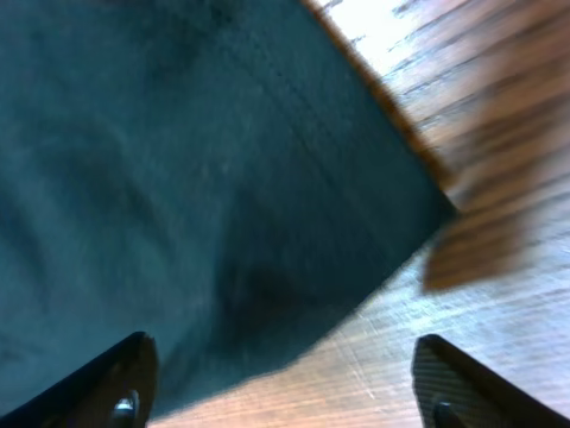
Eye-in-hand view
For this image, determine the depth of the surface at (398, 394). A rough figure will do. Answer: 13 centimetres
Can you tell how far the surface at (390, 288) is from the camera? A rough figure will do. Answer: 11 centimetres
Does the surface at (548, 255) or the surface at (125, 300) sit farther from the camera? Answer: The surface at (125, 300)
The surface at (485, 301) — depth? A rough figure will do. Answer: 10 centimetres
I'd like the distance from the camera to the surface at (517, 329). A rough figure will do. Answer: 10 centimetres
Need depth of the surface at (439, 371) from the camera. A rough figure will do. Answer: 8 centimetres
Checking: how far is the surface at (548, 255) from the surface at (439, 371)? A rough figure will do. Answer: 4 centimetres
